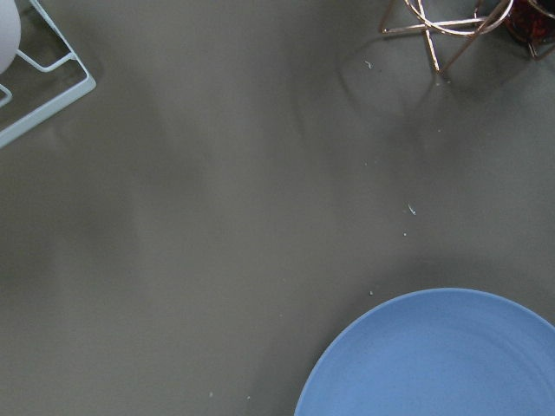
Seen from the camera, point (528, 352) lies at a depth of twenty-nine centimetres.
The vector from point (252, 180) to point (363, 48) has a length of fifteen centimetres.
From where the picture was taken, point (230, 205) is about thirty-one centimetres away.
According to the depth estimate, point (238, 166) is thirty-one centimetres from the camera.
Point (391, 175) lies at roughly thirty-two centimetres from the camera.
